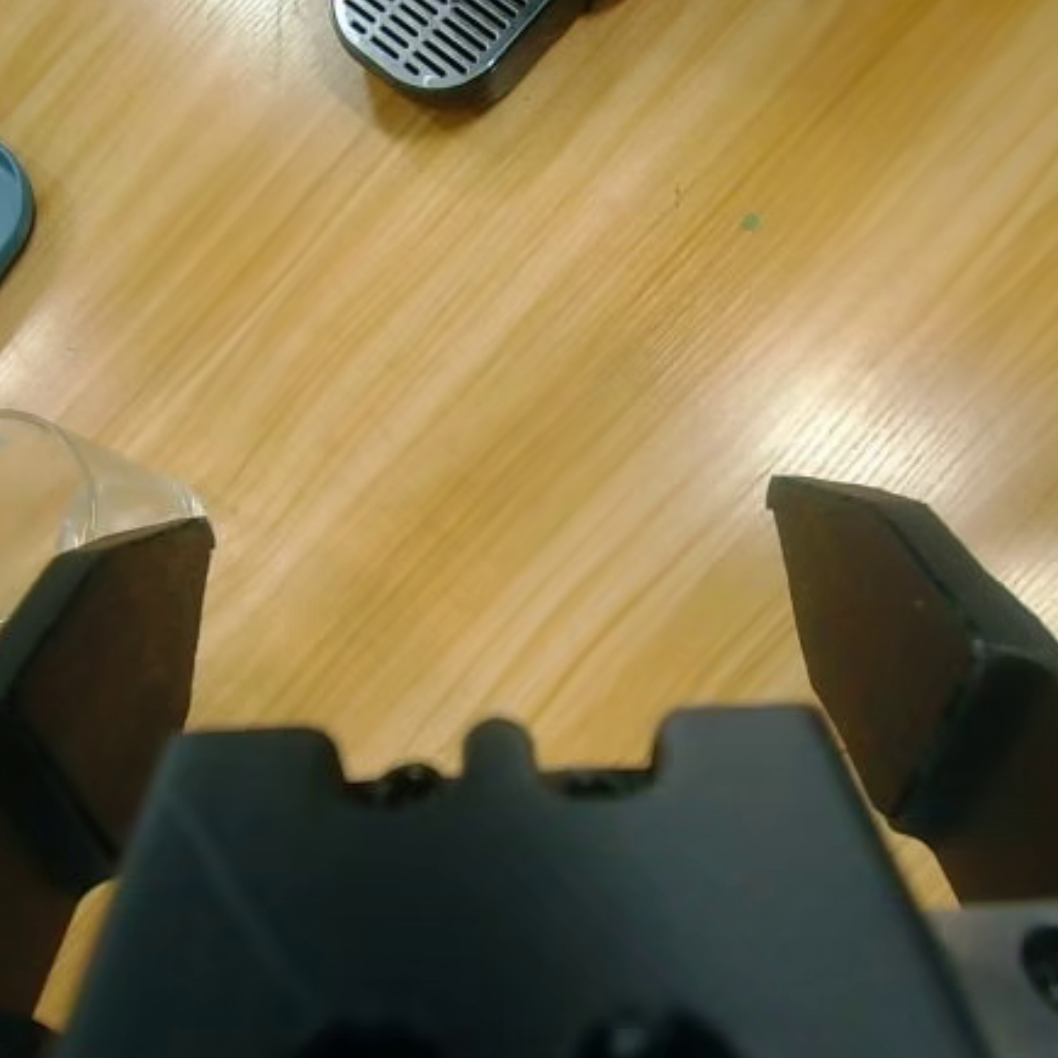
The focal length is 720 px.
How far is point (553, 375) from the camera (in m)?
0.303
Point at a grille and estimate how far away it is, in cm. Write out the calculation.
Pixel: (434, 35)
Endpoints: (336, 14), (536, 14)
Span in the image = 536 − 336 = 200 px
Actual span ≈ 8.3 cm
Depth = focal length × actual span / span in the image = 720 × 8.3 / 200 = 29.9 cm
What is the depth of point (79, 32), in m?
0.342
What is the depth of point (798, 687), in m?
0.284
